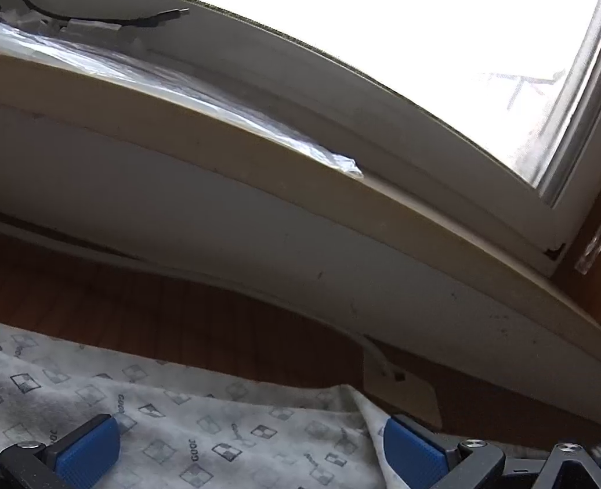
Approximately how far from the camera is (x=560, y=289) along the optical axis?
17.16 inches

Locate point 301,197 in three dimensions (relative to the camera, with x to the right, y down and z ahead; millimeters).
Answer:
(1, -26, 241)

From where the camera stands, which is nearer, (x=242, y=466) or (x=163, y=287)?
(x=242, y=466)

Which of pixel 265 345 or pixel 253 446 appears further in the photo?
pixel 265 345

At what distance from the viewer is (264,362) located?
0.24m

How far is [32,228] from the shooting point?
9.47 inches

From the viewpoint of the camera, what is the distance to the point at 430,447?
105 millimetres

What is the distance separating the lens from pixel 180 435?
0.14 m

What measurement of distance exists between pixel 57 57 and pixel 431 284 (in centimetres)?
29.1

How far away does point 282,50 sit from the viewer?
32.8 centimetres

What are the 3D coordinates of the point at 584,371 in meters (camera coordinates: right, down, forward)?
(0.334, 0.129, 0.420)

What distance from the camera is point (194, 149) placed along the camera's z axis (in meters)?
0.22

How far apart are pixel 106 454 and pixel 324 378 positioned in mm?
163

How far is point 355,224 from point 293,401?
0.10 meters

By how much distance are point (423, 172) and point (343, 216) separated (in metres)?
0.18

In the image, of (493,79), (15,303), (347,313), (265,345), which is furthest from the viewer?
(493,79)

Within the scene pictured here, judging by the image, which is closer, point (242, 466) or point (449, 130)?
point (242, 466)

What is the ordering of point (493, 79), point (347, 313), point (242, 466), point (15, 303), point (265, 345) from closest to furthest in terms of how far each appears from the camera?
point (242, 466), point (15, 303), point (265, 345), point (347, 313), point (493, 79)

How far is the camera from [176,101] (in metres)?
0.21

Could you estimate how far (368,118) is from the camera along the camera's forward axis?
365 mm

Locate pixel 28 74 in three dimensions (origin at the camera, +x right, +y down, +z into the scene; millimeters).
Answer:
(-133, -93, 183)

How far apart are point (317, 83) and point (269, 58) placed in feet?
0.14

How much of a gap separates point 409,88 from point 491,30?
0.12 m
